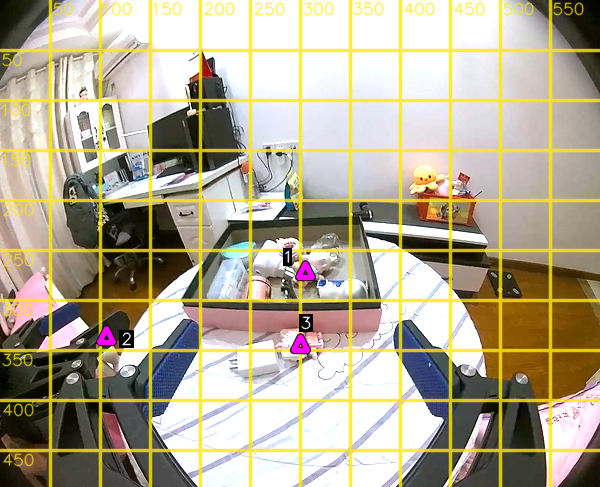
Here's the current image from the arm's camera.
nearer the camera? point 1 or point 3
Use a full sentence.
Looking at point 1 and point 3, the camera sits closer to point 3.
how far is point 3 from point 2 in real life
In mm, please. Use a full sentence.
The distance separating point 2 and point 3 is roughly 215 mm.
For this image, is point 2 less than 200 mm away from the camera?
Yes
